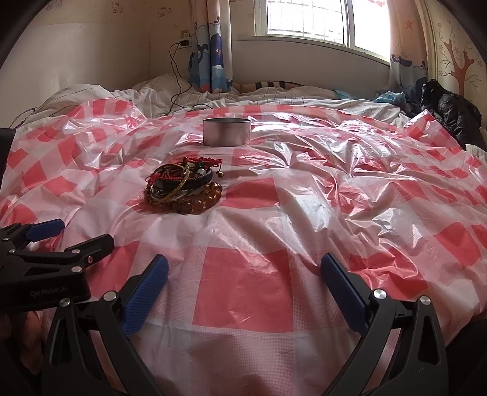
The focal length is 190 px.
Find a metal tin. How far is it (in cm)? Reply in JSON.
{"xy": [225, 131], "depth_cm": 32.9}
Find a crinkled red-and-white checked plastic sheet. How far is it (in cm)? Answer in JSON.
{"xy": [244, 316], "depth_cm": 8.8}
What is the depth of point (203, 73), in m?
0.829
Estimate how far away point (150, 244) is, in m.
0.127
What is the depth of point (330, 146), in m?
0.314
